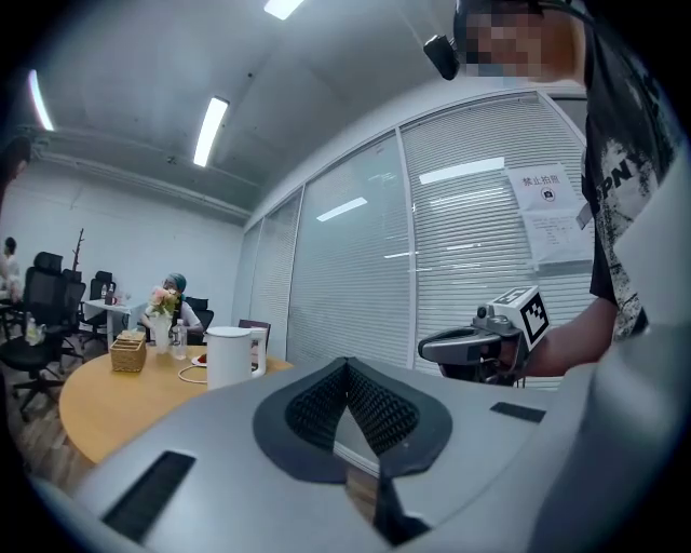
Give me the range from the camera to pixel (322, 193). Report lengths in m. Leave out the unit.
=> 1.43
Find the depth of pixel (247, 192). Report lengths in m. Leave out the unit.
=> 3.12
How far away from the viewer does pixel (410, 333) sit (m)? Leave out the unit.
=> 0.72
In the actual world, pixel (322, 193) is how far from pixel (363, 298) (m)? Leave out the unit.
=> 1.08
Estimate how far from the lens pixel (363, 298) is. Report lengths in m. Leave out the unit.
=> 0.95
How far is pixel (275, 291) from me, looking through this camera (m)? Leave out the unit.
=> 1.68
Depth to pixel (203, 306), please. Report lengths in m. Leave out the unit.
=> 1.45
